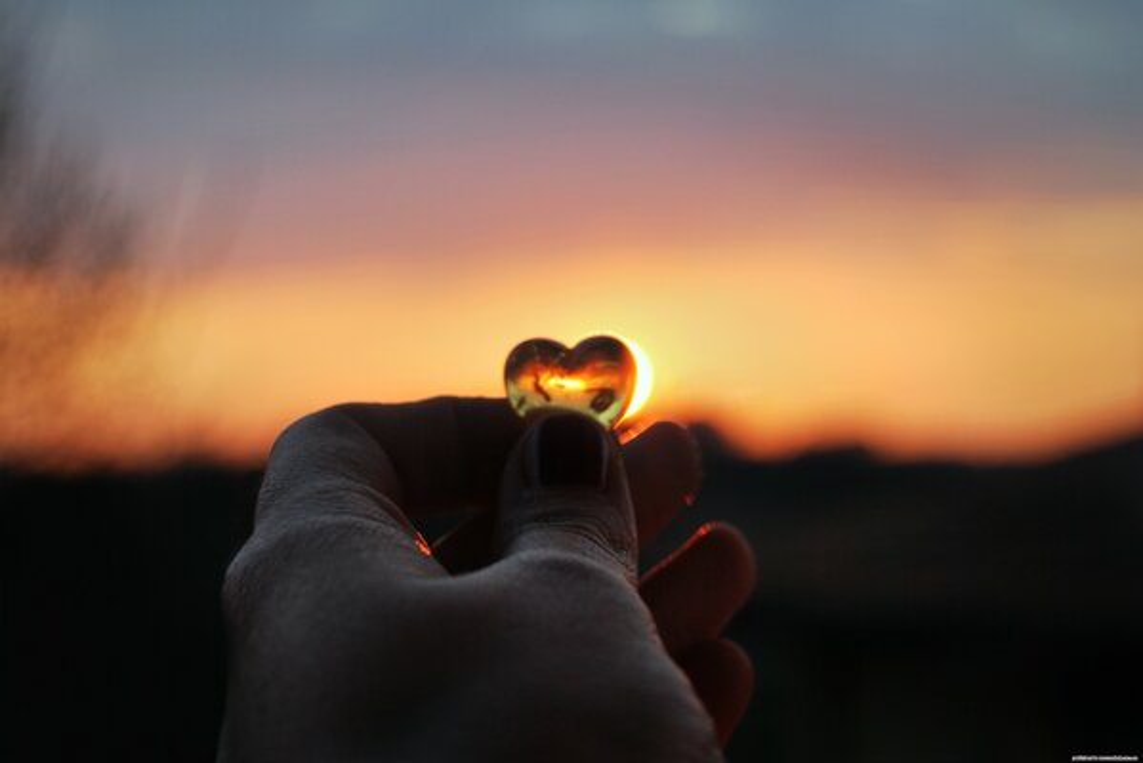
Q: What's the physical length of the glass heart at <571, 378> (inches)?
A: Physically, the glass heart at <571, 378> is about 0.8 inches in length.
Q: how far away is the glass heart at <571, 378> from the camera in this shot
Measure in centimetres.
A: Relative to the camera, the glass heart at <571, 378> sits at a depth of 29.9 centimetres.
